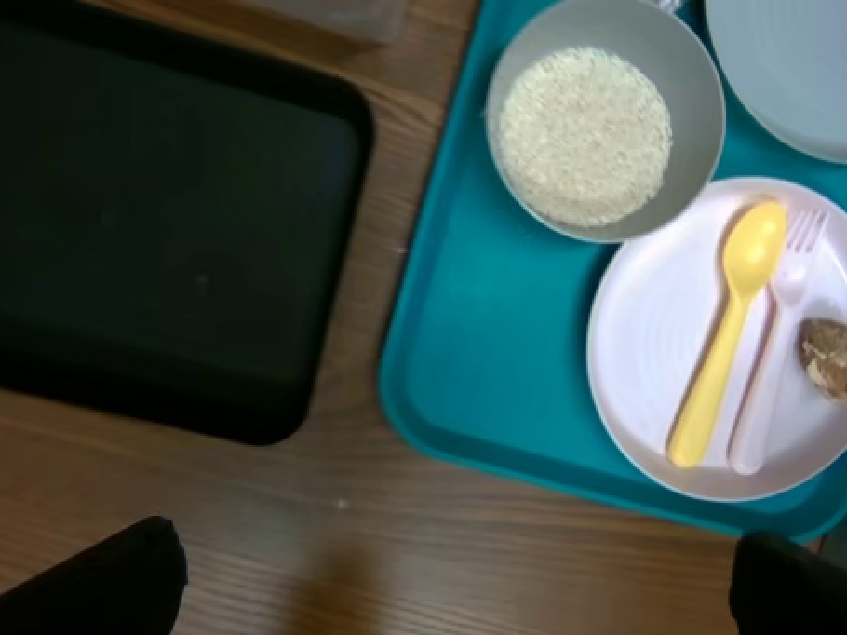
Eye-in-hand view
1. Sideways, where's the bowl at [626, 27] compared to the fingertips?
8.5 cm right
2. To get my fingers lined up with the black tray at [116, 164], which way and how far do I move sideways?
18.2 cm left
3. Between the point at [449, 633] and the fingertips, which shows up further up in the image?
the fingertips
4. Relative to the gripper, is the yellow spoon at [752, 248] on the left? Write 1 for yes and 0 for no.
0
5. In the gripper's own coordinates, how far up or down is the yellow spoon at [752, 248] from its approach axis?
3.4 cm down
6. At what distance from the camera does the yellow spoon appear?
34.3 cm
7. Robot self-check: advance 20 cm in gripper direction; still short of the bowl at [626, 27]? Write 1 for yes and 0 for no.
1
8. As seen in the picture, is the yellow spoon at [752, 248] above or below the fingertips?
above
